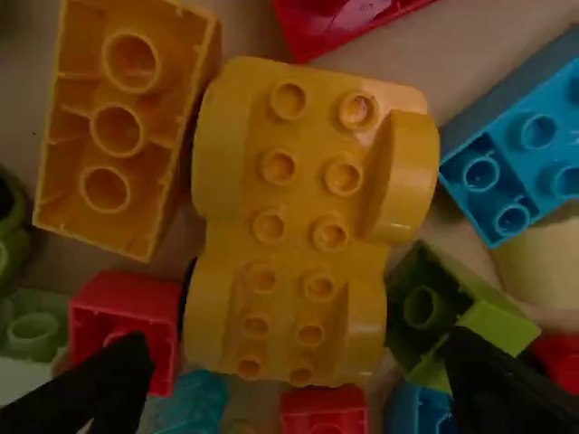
The TCP, moving up or down in the tool frame to center on the yellow car-shaped block near 295,217, needs to go 34 millimetres up.
The gripper is lined up with the orange-yellow block near 117,126 once it moves 46 millimetres to the left and 55 millimetres up.
